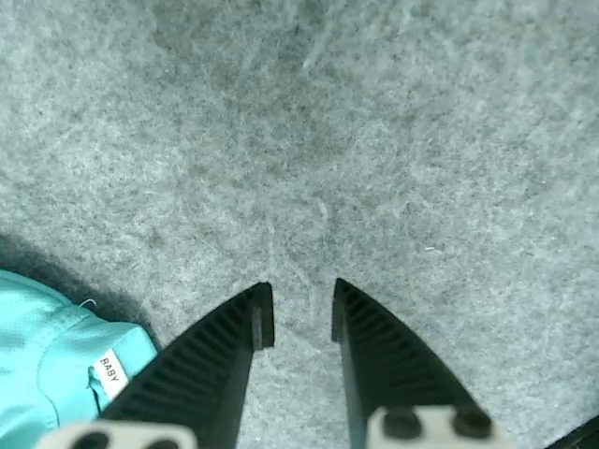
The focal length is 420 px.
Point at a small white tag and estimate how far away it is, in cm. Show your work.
Pixel: (110, 374)
Opposite edges: (99, 380), (121, 368)
Size in the image = √((121 − 99)² + (380 − 368)²) = 25 px
Actual size ≈ 1.1 cm
Depth = focal length × actual size ÷ size in the image = 420 × 1.1 ÷ 25 = 18.5 cm
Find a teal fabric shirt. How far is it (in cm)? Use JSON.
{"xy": [52, 340], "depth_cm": 16.4}
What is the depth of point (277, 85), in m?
0.14
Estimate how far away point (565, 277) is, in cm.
18.6
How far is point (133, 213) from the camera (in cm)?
16.5
